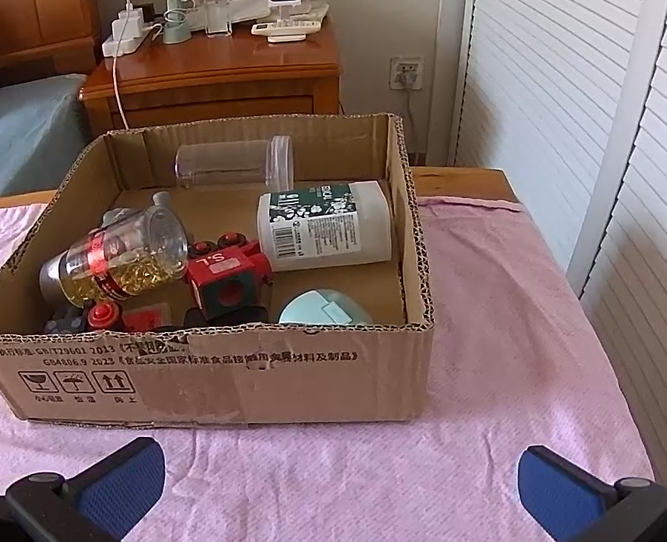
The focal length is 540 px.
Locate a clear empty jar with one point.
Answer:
(233, 163)

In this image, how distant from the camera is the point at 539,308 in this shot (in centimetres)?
35.6

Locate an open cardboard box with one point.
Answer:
[228,377]

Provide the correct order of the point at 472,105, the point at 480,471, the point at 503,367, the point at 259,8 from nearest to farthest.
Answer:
the point at 480,471, the point at 503,367, the point at 259,8, the point at 472,105

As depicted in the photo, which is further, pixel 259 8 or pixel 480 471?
pixel 259 8

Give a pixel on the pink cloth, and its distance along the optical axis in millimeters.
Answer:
(509,329), 350 millimeters

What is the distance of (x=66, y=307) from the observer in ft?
1.02

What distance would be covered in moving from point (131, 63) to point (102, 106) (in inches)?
4.57

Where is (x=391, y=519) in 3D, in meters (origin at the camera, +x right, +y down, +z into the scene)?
(0.029, 0.123, 0.255)

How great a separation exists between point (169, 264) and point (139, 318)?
44 millimetres

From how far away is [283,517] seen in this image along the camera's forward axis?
257 millimetres

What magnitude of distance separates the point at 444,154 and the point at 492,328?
1190mm

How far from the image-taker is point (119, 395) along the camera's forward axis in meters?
0.28

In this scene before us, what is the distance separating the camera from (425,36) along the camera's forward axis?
1.28 m

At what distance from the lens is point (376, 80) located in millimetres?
1348

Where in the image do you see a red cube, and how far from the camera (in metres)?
(225,282), 0.318 metres

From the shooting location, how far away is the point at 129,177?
461mm

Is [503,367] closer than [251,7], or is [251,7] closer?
[503,367]

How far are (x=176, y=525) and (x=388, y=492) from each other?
11.1 centimetres

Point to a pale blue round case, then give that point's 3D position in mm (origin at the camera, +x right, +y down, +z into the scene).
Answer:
(324,309), at (-5, 22, 314)

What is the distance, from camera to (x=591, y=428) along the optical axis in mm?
283

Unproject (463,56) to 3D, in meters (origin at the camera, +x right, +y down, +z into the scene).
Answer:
(0.314, -0.532, 1.261)

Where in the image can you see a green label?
[324, 229]
